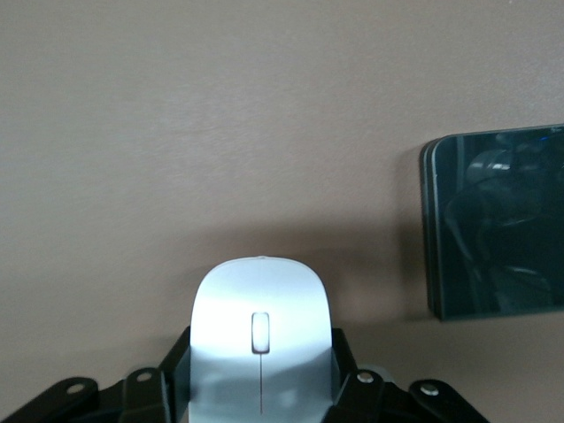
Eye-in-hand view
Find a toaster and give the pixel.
I can't answer that: there isn't a toaster in the photo.

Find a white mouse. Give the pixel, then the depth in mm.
(x=261, y=331), 137 millimeters

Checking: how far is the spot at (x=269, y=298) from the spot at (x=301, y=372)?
31 millimeters

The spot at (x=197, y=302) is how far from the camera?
141 millimeters

